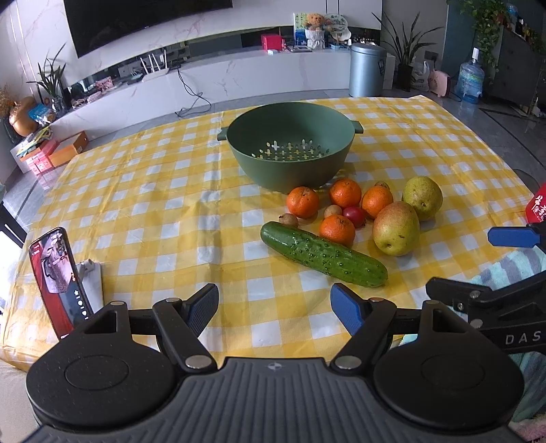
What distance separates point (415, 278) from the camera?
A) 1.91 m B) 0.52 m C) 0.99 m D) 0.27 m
D)
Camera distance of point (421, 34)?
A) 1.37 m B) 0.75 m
A)
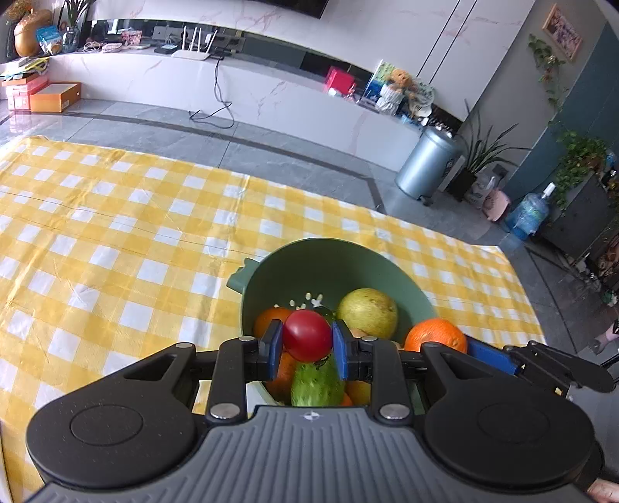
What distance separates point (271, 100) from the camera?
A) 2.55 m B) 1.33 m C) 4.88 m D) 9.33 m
B)
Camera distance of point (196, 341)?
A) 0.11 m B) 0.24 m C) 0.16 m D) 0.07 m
B)
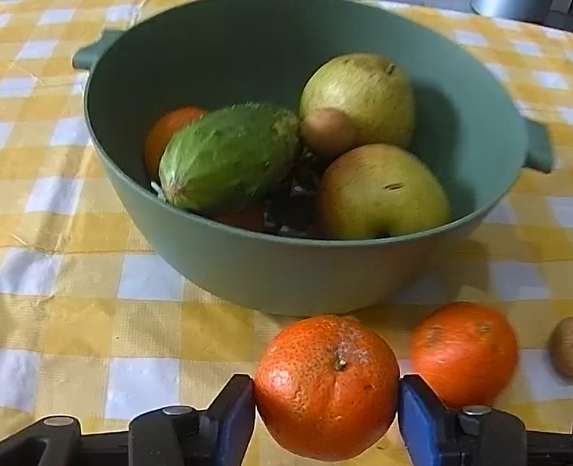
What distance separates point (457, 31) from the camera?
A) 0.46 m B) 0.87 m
A)
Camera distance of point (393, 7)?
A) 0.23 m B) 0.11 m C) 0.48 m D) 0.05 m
C)
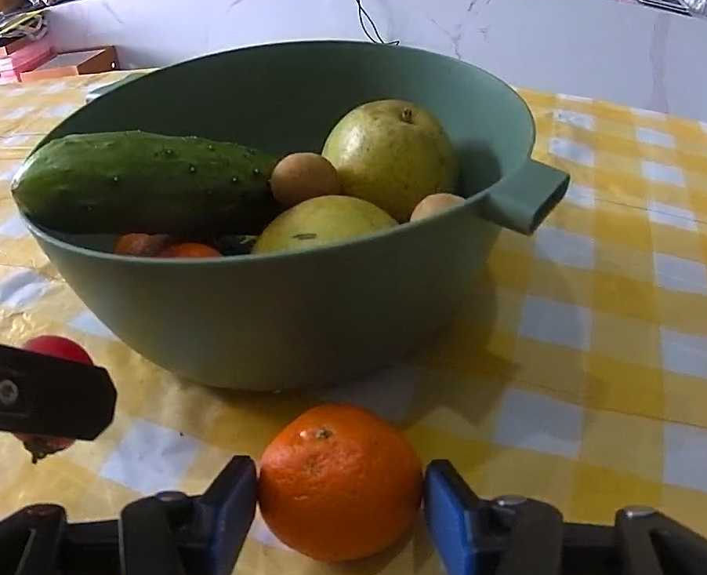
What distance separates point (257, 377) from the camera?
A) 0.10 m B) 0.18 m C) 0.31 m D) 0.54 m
B)
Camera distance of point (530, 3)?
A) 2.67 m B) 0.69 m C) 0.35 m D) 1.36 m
D)
